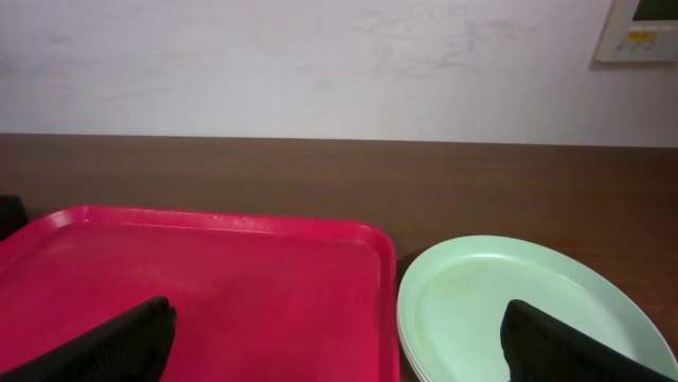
tool tip to the plate at <479, 271>: 0.270 m
side shift to align with the tray at <277, 284>: Left: 0.057 m
remaining TCP advance to the tray at <277, 284>: 0.186 m
